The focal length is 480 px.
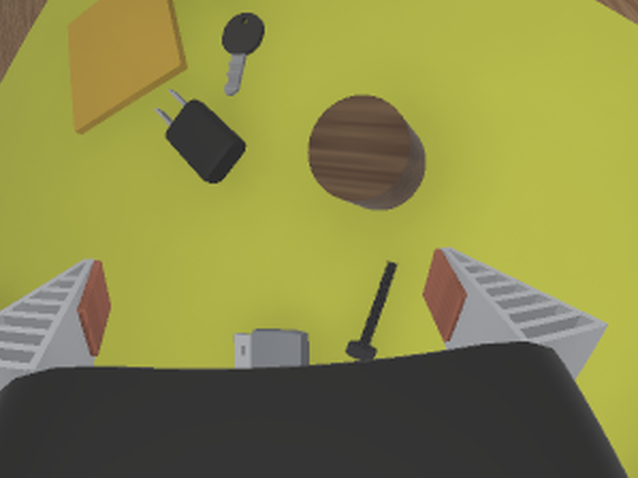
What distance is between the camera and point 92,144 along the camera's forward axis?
0.877ft

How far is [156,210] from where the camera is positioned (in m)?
0.243

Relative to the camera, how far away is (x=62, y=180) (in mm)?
277

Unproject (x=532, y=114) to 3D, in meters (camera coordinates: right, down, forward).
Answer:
(0.086, -0.045, 0.174)

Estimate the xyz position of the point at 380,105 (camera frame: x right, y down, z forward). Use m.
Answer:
(0.023, -0.046, 0.165)

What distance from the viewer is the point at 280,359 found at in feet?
0.654

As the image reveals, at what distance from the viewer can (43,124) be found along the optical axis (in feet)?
0.955

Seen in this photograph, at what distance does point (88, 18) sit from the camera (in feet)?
0.893

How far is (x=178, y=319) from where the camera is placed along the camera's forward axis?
0.233m

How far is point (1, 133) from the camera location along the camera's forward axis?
0.316m

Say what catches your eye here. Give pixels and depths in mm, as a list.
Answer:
- key (240, 45): 224 mm
- bolt (372, 321): 188 mm
- plug (272, 348): 201 mm
- cylinder (365, 154): 166 mm
- tile (124, 45): 254 mm
